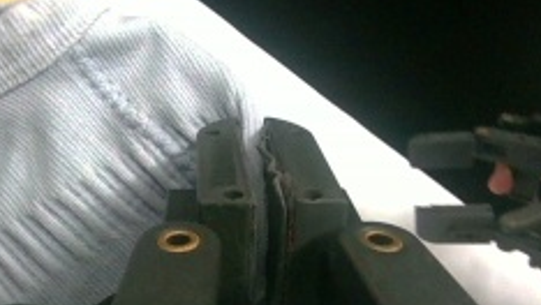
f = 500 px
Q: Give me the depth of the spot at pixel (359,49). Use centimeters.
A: 85.0 cm.
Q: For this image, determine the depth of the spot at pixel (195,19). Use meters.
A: 0.545 m.
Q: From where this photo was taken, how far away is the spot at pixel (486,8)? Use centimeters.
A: 72.2 cm.
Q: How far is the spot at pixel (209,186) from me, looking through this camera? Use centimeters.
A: 8.5 cm.
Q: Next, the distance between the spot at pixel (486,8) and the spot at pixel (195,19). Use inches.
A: 16.4 in.
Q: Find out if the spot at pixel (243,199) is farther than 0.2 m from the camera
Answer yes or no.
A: No.
